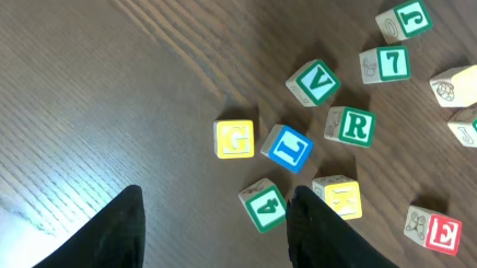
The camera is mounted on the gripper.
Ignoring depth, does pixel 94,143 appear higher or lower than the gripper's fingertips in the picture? higher
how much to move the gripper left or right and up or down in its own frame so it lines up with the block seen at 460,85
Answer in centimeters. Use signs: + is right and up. [+22, -7]
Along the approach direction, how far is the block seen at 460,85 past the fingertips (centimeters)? 21
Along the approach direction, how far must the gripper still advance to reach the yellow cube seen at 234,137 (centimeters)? 17
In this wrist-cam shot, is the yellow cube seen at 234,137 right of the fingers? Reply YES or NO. YES
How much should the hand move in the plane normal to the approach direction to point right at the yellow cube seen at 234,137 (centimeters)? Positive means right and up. [+2, -10]
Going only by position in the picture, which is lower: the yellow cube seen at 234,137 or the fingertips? the fingertips
